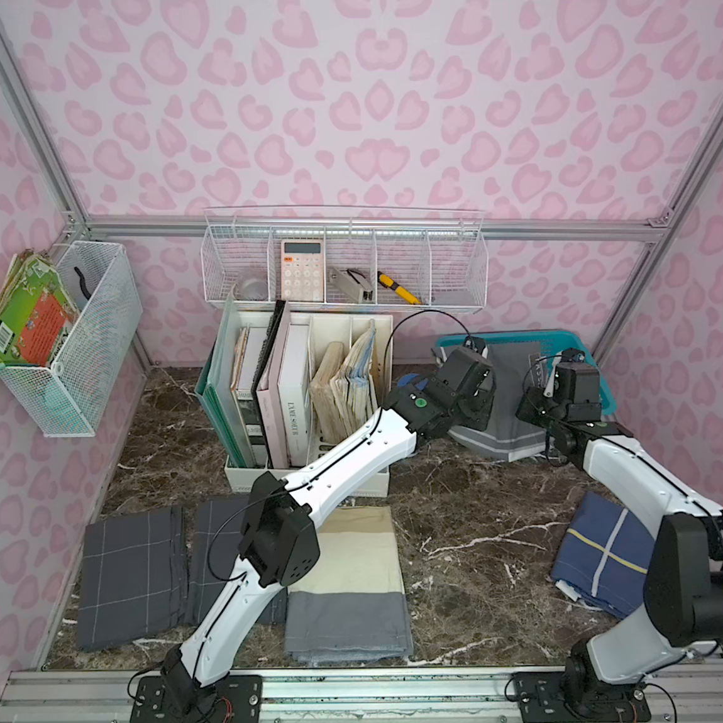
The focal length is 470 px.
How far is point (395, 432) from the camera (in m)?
0.608
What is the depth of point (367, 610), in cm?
83.1
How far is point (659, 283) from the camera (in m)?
1.032
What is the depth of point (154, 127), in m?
0.850
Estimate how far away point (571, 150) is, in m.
0.878
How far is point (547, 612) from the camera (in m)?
0.837
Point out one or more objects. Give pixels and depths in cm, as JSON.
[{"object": "cream and grey folded pillowcase", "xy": [352, 607], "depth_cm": 83.0}, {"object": "white file organizer", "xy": [310, 380], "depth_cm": 93.3}, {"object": "grey stapler", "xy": [350, 280], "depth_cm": 100.9}, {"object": "yellow utility knife", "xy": [402, 292], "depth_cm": 99.7}, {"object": "clear tape roll", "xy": [255, 290], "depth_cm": 100.0}, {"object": "pink calculator", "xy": [303, 277], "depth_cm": 96.6}]
